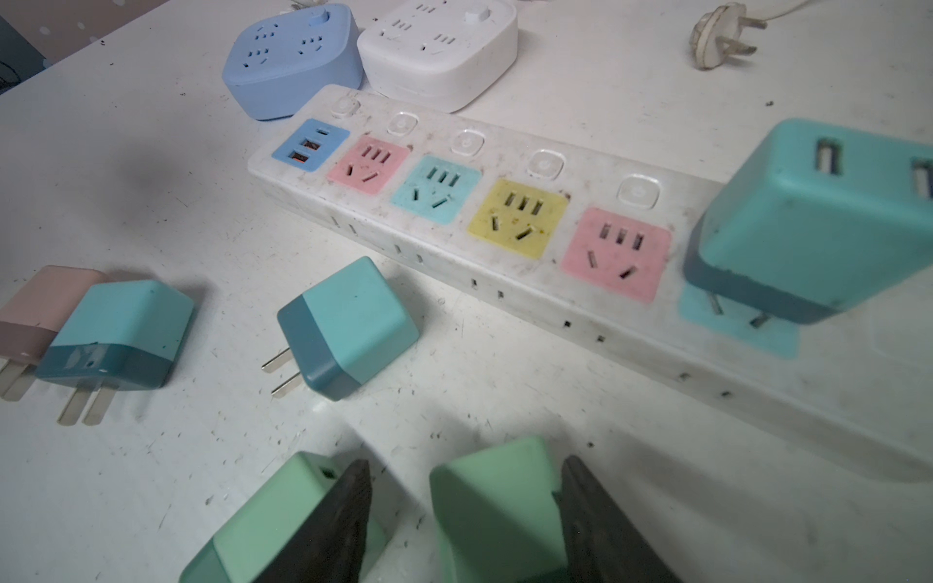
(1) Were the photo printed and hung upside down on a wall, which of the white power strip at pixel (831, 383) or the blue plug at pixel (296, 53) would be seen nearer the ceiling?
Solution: The white power strip
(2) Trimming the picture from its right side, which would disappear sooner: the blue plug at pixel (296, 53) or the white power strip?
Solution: The white power strip
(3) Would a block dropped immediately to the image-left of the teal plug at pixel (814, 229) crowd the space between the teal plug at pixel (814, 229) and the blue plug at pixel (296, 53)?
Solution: Yes
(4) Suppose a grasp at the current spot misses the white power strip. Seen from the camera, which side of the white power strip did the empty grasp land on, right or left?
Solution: Left
